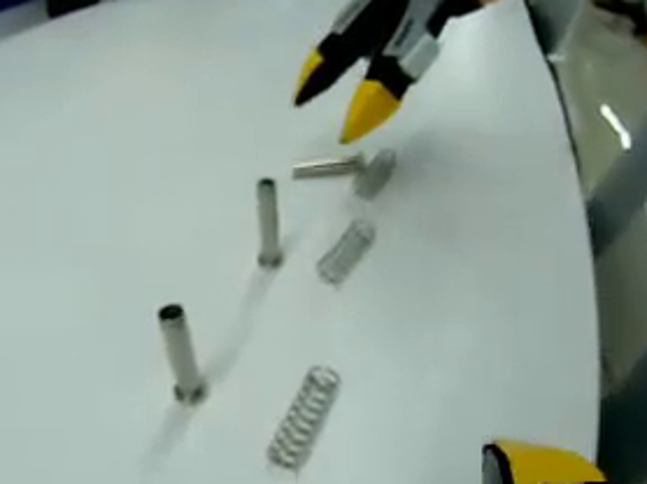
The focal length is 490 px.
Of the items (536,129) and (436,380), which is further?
(536,129)

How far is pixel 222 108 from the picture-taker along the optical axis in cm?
51.3

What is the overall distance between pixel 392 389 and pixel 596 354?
0.13 m

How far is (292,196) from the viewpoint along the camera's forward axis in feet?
1.23

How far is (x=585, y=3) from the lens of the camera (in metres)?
0.89

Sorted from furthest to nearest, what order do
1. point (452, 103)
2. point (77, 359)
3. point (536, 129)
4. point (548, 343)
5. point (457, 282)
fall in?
point (452, 103), point (536, 129), point (457, 282), point (548, 343), point (77, 359)

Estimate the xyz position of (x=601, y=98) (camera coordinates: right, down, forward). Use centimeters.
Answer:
(178.5, -82.9, 263.7)

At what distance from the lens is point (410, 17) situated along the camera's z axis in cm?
31.3

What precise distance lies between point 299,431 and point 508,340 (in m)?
0.13

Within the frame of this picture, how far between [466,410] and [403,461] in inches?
1.73

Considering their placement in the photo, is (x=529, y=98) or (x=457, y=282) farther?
(x=529, y=98)

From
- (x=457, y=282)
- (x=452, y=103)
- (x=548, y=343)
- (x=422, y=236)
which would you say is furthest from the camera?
(x=452, y=103)

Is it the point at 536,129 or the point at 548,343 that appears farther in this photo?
the point at 536,129

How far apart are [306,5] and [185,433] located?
0.97 m

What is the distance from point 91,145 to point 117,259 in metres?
0.20

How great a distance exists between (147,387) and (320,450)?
9.3 centimetres

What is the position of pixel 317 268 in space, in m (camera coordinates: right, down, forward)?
(-0.003, 0.016, 0.306)

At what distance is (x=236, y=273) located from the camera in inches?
12.07

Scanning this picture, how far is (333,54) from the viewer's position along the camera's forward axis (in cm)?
36.9

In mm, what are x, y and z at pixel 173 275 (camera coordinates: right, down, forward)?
(-94, 22, 301)

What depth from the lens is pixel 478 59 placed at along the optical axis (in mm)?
682

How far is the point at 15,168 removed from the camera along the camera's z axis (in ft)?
1.35

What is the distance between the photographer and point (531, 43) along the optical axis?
792mm
